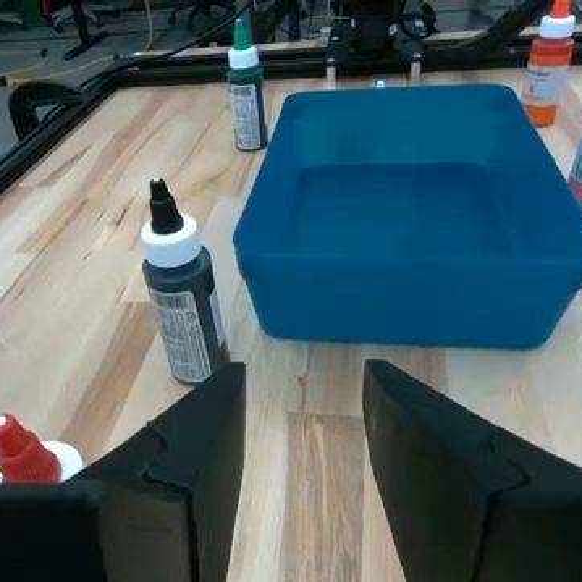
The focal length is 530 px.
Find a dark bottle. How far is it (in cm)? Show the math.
Pixel: (177, 265)
Opposite edges: (149, 288), (211, 272)
Size in pixels = sqrt((211 - 149)**2 + (288 - 272)**2) = 64 px
Actual size ~ 3.2 cm
Depth = focal length * actual size / size in pixels = 530 * 3.2 / 64 = 26.5 cm
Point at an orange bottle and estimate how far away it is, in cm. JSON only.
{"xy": [553, 42], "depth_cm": 47.3}
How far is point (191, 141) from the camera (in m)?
0.577
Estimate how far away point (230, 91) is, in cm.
51.4
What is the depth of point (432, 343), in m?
0.303
